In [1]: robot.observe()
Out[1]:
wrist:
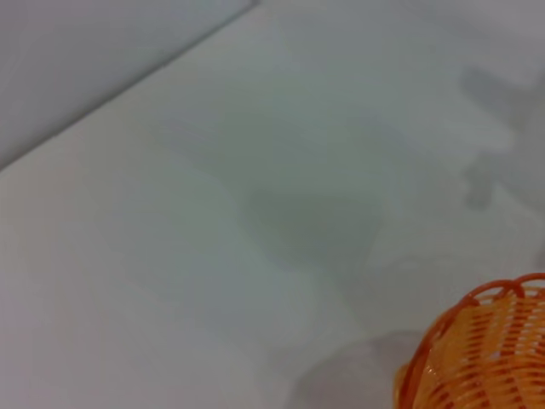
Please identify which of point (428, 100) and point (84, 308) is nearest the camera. Point (84, 308).
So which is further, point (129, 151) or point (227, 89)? Point (227, 89).
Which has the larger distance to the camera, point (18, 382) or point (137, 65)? Point (137, 65).
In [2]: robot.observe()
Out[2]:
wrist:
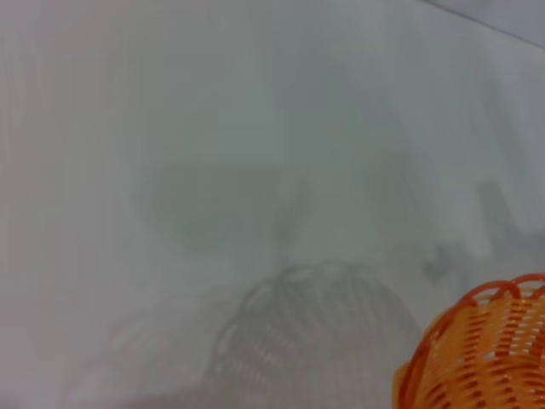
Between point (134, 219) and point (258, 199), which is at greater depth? Point (258, 199).
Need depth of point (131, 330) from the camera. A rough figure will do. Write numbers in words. Twenty-three centimetres.
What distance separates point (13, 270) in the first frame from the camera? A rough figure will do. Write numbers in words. Thirty-one centimetres.
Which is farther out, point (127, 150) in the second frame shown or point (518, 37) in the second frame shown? Point (518, 37) in the second frame shown.
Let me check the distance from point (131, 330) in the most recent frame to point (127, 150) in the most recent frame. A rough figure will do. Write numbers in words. Nine centimetres.
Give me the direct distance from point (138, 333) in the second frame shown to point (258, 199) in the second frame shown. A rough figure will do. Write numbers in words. Eleven centimetres.
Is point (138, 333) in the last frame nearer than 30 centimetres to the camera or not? Yes.
